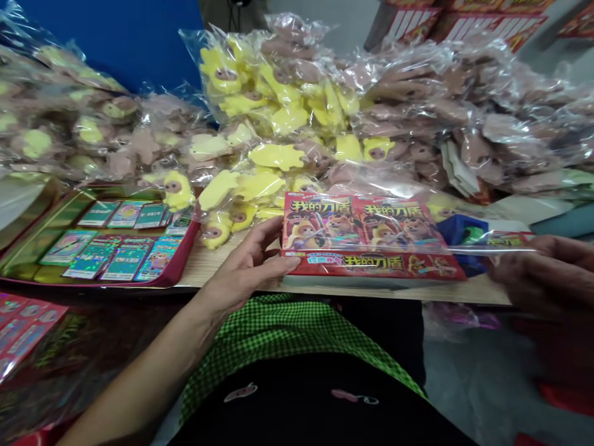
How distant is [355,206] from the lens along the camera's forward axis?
284 millimetres

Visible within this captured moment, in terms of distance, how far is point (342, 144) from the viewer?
44.4 cm

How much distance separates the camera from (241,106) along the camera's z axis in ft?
1.21

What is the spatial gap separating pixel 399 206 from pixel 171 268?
37.3 centimetres

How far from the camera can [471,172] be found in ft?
1.54

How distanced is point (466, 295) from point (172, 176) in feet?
2.04

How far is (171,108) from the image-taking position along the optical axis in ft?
1.28

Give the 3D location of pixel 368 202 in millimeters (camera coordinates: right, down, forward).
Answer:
(102, -39, 294)

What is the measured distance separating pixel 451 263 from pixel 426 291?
0.538 ft

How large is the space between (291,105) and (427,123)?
30.8 cm

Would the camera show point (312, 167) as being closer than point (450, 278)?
No

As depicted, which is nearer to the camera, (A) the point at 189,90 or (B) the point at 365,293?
(B) the point at 365,293

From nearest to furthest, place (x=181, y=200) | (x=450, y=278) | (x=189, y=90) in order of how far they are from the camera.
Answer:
(x=450, y=278) < (x=181, y=200) < (x=189, y=90)

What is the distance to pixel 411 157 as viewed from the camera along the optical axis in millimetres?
514

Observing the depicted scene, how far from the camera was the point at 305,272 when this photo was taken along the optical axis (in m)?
0.21

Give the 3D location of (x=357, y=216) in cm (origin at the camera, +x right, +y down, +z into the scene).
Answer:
(8.0, -1.1, 27.2)

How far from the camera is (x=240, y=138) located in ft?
1.22

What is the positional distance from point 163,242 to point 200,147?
258 millimetres

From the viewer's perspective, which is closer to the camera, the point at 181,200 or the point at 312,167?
the point at 181,200

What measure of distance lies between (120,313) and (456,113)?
33.30 inches

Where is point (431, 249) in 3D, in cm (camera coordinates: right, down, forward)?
(16.4, 4.3, 25.5)

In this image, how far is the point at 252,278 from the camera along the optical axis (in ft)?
0.61

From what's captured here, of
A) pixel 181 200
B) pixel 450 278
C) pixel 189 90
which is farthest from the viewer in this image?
pixel 189 90
